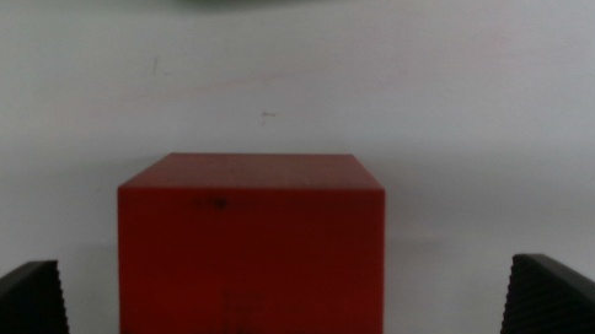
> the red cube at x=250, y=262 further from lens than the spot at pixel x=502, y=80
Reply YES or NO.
NO
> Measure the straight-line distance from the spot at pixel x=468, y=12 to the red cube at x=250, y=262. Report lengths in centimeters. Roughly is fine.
9cm
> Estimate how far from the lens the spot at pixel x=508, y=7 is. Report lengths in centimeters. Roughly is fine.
14cm
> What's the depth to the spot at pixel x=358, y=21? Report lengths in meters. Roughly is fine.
0.14m
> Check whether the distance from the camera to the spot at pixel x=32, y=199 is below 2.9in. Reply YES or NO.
NO
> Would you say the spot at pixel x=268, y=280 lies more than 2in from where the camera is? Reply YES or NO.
YES
